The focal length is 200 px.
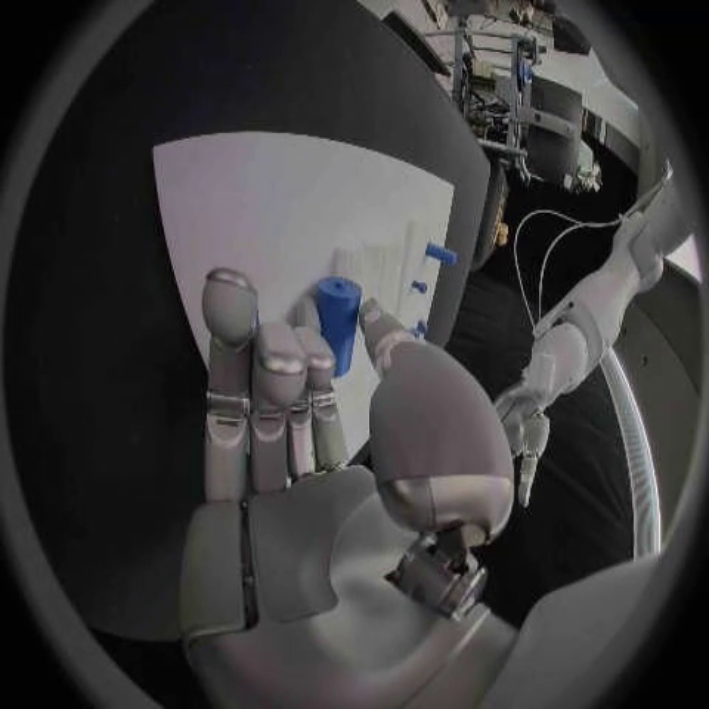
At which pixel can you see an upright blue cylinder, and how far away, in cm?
[338, 319], 13.3 cm

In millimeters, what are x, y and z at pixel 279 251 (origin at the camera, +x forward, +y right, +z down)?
(110, -42, -49)

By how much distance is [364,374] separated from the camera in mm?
250

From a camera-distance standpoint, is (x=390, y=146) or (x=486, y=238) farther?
(x=486, y=238)

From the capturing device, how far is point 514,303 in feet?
6.63

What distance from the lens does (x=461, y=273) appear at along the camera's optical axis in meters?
0.53

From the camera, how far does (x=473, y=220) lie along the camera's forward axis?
17.43 inches

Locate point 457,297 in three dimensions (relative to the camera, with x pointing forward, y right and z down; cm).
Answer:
(60.4, 36.8, -15.1)

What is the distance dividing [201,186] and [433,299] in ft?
1.33

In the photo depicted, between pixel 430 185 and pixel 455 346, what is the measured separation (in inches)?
53.92

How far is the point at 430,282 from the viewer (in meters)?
0.32

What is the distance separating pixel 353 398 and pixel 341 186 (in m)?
0.19

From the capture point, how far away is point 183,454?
107 millimetres

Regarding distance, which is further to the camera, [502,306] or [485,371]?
[502,306]

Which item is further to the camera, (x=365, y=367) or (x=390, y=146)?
(x=365, y=367)

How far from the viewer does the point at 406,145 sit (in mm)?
150

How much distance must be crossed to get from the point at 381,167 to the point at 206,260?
0.14 metres

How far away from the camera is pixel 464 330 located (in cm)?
152.3
